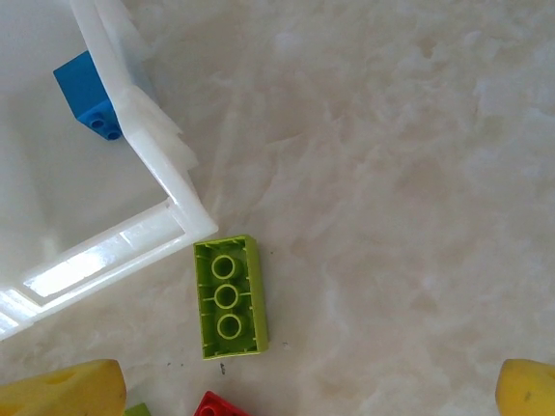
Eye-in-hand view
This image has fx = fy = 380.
[request] Which would survive longer if the image were gradually cropped from the left: the blue lego seen at (78, 77) or the lime green lego seen at (230, 290)?
(a) the lime green lego
(b) the blue lego
[reply] (a)
[request] The blue lego seen at (78, 77) sits toward which compass direction, west or east, if this photo was taken with the camera level and looking south?
(a) east
(b) west
[reply] (a)
[request] If rows were numbered upward starting from the bottom edge, which of the blue lego seen at (78, 77) or the lime green lego seen at (230, 290) would be in a lower-numbered row?
(a) the blue lego
(b) the lime green lego
[reply] (b)
